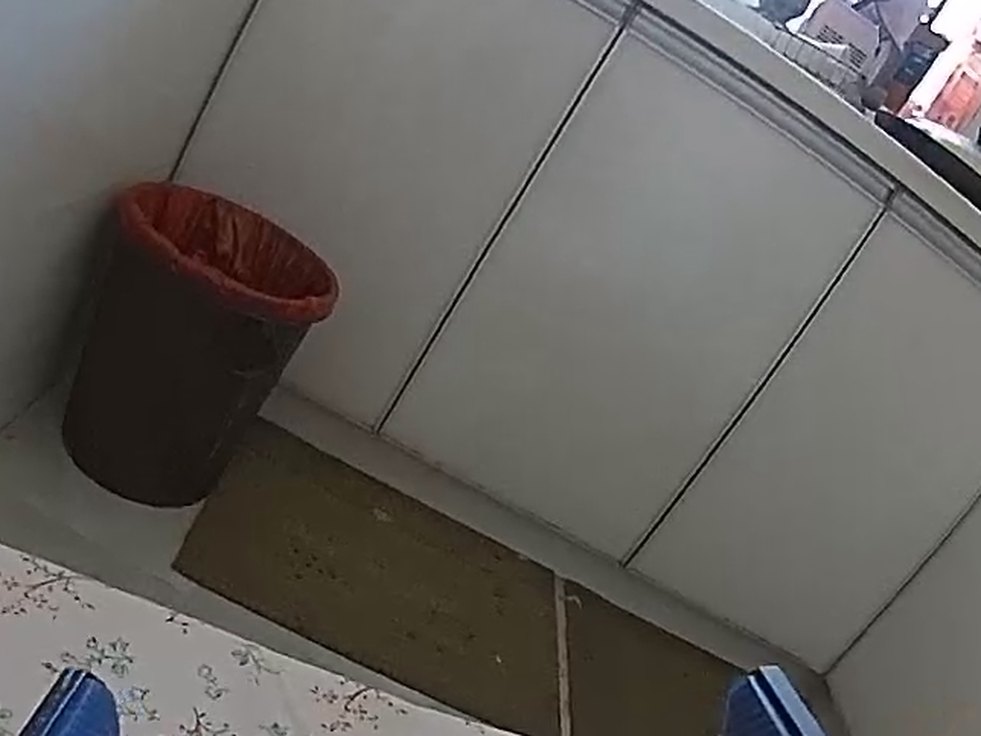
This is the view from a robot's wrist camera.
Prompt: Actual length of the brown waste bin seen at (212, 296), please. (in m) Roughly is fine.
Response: 0.37 meters

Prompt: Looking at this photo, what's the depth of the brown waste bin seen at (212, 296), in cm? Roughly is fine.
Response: 91 centimeters

